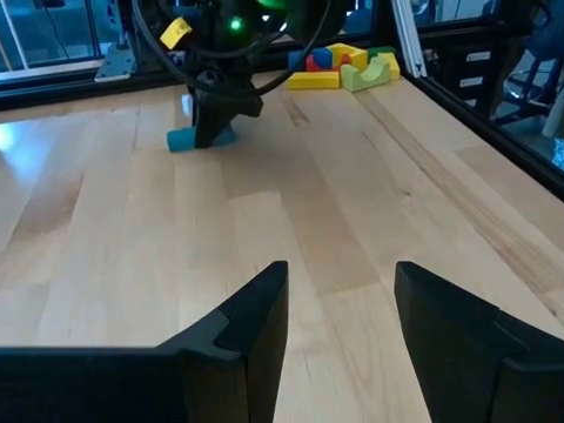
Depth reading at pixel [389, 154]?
392 millimeters.
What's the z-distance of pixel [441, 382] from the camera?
76 millimeters.
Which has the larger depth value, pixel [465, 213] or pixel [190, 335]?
Pixel [465, 213].
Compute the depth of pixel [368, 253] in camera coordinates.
289 millimeters.
